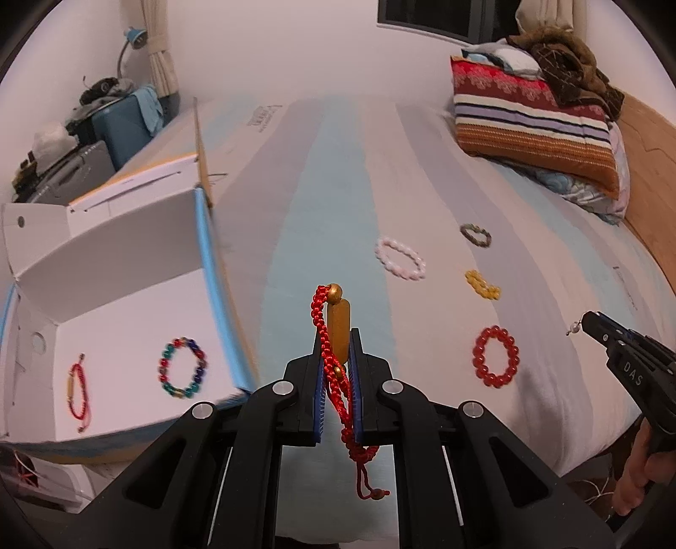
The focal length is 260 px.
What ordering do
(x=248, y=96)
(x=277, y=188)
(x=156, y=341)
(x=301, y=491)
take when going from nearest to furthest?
(x=301, y=491) < (x=156, y=341) < (x=277, y=188) < (x=248, y=96)

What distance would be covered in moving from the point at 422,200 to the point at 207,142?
0.705 m

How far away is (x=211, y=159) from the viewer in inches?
24.00

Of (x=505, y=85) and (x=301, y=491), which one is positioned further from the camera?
(x=505, y=85)

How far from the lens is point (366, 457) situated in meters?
0.089

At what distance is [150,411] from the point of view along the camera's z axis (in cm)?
19.4

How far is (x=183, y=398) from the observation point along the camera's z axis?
211mm

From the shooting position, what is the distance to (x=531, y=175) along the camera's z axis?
27.87 inches

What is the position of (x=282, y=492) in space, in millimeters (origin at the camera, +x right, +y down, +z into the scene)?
(-48, 191, 167)

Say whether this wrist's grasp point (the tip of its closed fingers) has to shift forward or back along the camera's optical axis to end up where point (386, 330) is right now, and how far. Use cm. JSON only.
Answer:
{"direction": "forward", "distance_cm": 14.9}

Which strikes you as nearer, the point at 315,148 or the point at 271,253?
the point at 271,253

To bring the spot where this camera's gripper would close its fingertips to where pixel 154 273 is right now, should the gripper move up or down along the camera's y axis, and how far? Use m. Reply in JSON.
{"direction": "up", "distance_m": 0.040}

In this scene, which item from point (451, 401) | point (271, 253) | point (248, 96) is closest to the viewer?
point (451, 401)

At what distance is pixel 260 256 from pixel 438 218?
1.025 ft

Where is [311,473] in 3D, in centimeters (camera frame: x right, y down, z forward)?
(-2.2, 17.4, 18.2)

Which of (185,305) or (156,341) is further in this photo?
(185,305)

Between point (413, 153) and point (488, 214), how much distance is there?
31.8 centimetres

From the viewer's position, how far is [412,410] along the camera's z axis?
0.214 ft

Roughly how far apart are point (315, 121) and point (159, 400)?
35.90 inches

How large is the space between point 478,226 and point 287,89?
3.442ft

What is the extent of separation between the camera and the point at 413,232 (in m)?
0.401

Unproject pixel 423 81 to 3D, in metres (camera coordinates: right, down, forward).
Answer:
(0.403, -0.906, 0.899)

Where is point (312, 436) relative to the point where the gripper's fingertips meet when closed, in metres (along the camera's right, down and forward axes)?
(-0.006, 0.010, -0.068)

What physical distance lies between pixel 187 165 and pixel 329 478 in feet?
1.790

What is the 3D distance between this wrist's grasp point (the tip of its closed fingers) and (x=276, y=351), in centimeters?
14.9

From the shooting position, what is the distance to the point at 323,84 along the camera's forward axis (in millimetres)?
940

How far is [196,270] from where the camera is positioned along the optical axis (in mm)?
319
